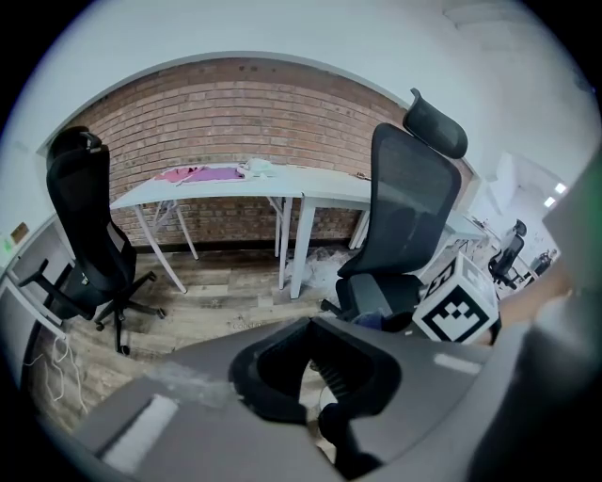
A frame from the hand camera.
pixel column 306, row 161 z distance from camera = 90.5 cm.
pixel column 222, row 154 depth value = 74.1 cm.
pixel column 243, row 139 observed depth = 71.9 cm.
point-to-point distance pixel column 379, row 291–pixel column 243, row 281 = 95.8 cm.
